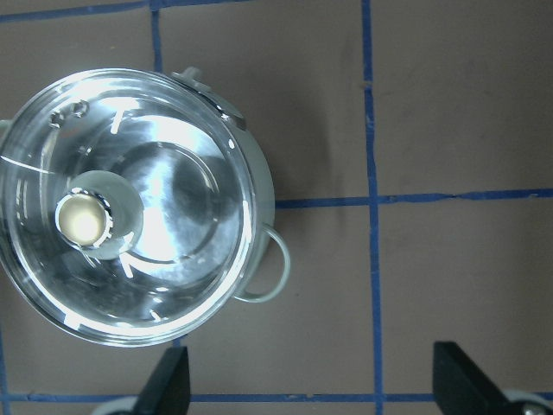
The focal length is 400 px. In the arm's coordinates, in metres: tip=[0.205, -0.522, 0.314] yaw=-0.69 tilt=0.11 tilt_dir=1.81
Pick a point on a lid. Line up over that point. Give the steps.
Lid: pixel (127, 205)
Going straight down, the gripper lands at: (313, 249)
Offset right in the image: about -0.142 m
Offset up in the image: about 0.058 m
Image right, in the arm's axes = (cos(yaw), sin(yaw)) = (cos(-0.69), sin(-0.69)) = (0.771, -0.637)
Image up, in the arm's axes = (-sin(yaw), cos(yaw)) = (0.637, 0.771)
Move = offset right * image right + offset up * image up = -0.142 * (0.771, -0.637) + 0.058 * (0.637, 0.771) = (-0.073, 0.135) m
Goal = tip + move = (0.205, -0.522) + (-0.073, 0.135) = (0.132, -0.387) m
Distance to move = sqrt((-0.073)^2 + 0.135^2) = 0.153 m
Lined up before moving (within 0.02 m)? 0.153 >= 0.02, so no
